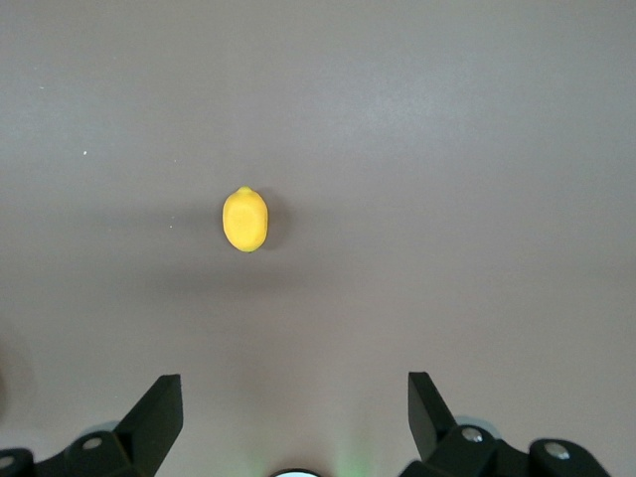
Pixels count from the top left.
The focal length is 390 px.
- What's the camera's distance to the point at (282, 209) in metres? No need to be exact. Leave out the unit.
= 0.57
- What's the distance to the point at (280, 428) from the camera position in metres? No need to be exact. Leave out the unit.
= 0.65
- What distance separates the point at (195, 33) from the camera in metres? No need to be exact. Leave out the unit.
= 0.52
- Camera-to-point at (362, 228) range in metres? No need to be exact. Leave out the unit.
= 0.57
